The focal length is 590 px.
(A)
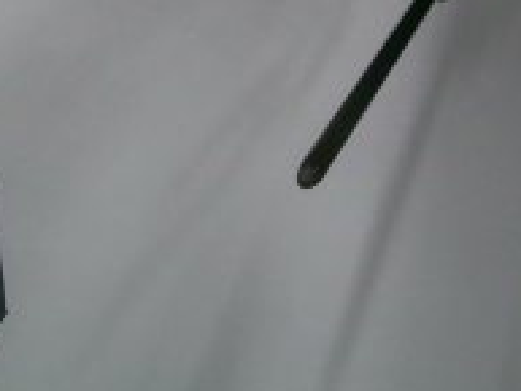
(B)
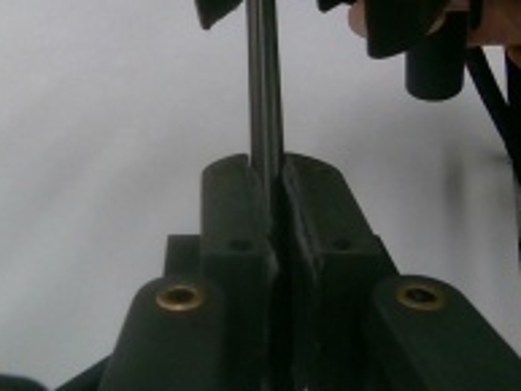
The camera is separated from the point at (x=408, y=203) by 32.2 centimeters.
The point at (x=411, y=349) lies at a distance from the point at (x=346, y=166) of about 28.1 centimeters.
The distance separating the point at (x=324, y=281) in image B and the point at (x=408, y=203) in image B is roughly 25.3 centimeters.
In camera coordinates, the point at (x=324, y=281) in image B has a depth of 7.8 centimeters.
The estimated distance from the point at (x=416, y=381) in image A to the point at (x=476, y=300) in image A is 3.6 centimeters.
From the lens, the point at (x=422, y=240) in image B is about 29.9 centimeters away.
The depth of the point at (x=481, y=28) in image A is 27.0 centimeters.
